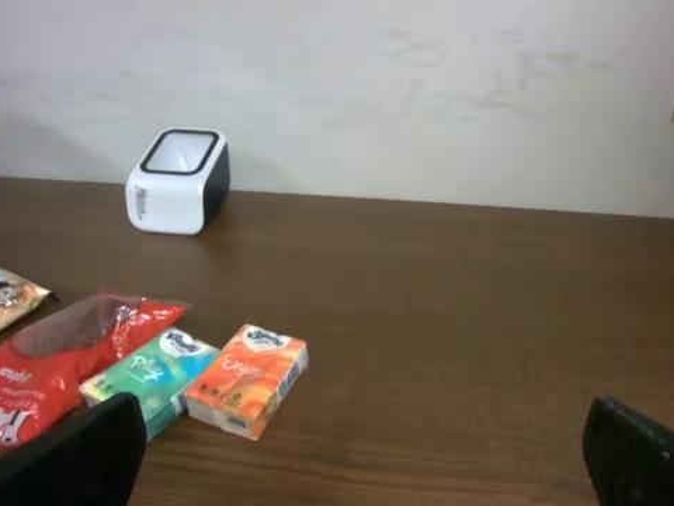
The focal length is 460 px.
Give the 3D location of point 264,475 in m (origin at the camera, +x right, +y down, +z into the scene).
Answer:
(-0.042, 0.130, 0.267)

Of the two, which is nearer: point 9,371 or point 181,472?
point 181,472

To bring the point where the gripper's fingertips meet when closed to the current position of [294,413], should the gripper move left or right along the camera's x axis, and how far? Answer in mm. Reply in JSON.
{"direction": "left", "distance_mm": 34}

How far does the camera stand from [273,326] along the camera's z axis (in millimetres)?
387

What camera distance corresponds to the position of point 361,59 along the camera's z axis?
54.9 centimetres

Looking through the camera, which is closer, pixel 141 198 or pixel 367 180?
pixel 141 198

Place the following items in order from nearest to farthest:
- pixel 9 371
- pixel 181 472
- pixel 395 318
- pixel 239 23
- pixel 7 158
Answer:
pixel 181 472
pixel 9 371
pixel 395 318
pixel 239 23
pixel 7 158

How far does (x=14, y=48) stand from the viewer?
59.6 centimetres

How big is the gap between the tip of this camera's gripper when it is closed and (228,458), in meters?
0.216

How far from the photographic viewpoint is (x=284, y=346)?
0.322m

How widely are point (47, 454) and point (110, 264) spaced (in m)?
0.444

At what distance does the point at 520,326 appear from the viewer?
1.270ft

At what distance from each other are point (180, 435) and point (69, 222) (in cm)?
37.4

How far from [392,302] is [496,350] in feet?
0.334

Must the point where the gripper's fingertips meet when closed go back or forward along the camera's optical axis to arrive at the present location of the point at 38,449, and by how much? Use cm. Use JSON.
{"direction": "back", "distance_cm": 2.4}

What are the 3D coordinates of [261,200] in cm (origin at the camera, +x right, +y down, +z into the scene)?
(-10.0, -7.1, 62.1)

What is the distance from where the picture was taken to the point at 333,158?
614 millimetres

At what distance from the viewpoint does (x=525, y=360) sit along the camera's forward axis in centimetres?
35.0

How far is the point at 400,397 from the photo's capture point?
319mm

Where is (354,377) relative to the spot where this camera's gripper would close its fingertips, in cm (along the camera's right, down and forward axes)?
(0.8, 5.7, 24.1)

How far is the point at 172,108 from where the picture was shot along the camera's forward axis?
609mm

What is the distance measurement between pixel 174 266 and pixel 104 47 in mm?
318

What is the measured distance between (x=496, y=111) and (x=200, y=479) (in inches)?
19.98

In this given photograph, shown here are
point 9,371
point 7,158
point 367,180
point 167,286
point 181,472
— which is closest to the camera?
point 181,472

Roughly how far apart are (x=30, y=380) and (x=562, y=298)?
16.85 inches

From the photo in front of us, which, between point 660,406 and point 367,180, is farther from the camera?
point 367,180

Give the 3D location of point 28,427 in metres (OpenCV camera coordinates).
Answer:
(-0.175, 0.099, 0.267)
